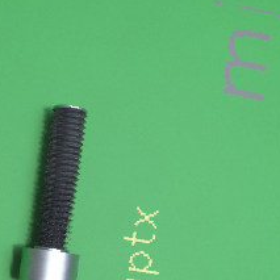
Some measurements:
straight-line distance the bolt at (57, 204) to the spot at pixel (191, 233): 3.5 centimeters.
lens-to-bolt at (57, 204) distance: 15.5 centimeters.
d(the spot at pixel (96, 87), the spot at pixel (199, 21)): 3.0 centimeters.
camera depth of the spot at pixel (268, 253): 17.7 centimeters.
range to the spot at pixel (96, 87): 17.0 centimeters.
sensor-to-spot at pixel (191, 233) distance: 17.2 centimeters.
